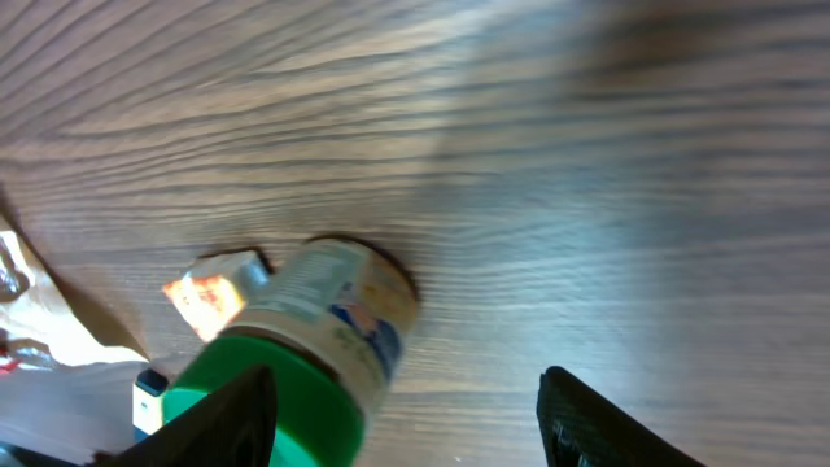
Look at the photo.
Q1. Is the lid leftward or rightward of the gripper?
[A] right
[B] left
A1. [B]

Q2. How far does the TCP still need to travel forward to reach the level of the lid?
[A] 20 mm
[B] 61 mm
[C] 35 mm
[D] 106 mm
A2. [A]

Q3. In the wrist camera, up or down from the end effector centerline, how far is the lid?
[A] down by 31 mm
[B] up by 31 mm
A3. [A]

